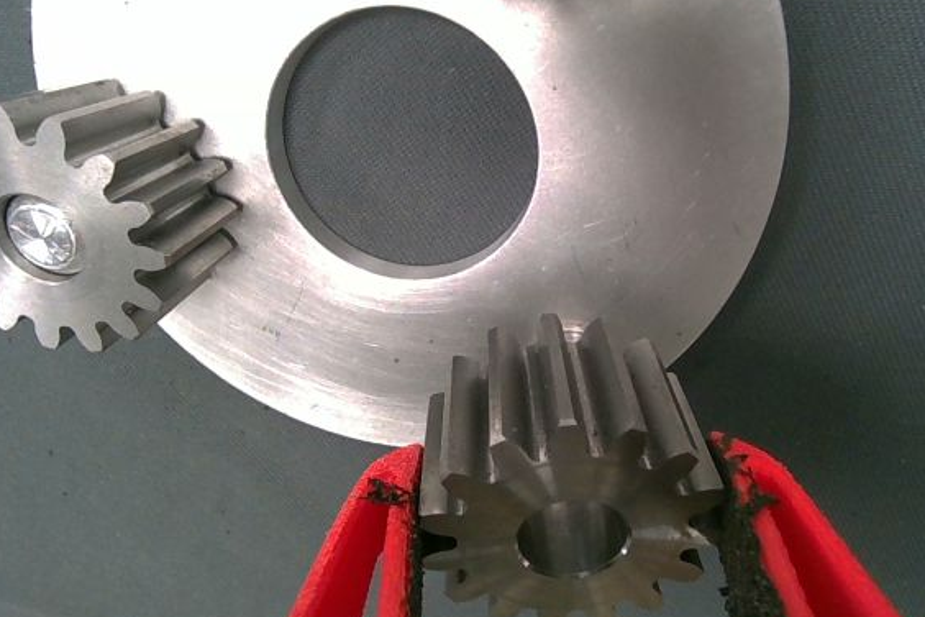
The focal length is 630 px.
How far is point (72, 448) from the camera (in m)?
0.165
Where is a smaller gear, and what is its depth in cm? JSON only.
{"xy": [102, 210], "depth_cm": 9.5}
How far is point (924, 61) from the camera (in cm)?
11.1
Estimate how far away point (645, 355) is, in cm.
9.5
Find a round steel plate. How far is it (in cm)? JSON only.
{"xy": [645, 54], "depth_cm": 10.6}
